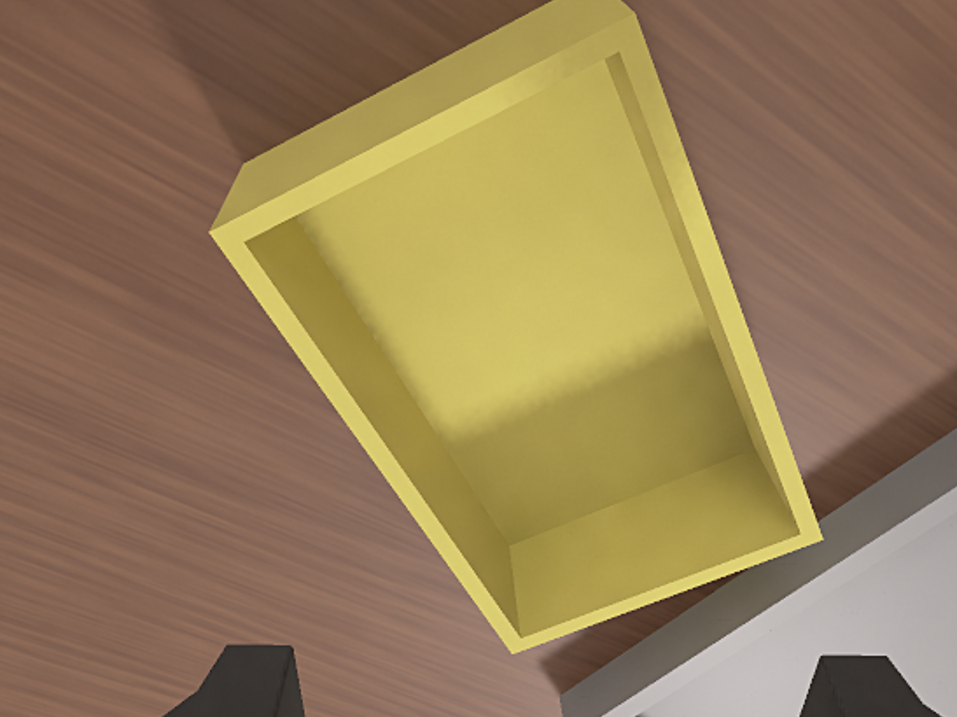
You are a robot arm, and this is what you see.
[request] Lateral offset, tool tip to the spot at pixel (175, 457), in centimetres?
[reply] Probably 8 cm left.
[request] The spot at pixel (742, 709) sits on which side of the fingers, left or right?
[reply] Hmm, right.
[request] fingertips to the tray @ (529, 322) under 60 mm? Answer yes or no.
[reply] no
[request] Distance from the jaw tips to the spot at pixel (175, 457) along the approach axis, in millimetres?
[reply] 74 mm along the approach axis.
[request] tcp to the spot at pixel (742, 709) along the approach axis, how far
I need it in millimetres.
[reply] 81 mm from the fingertips.
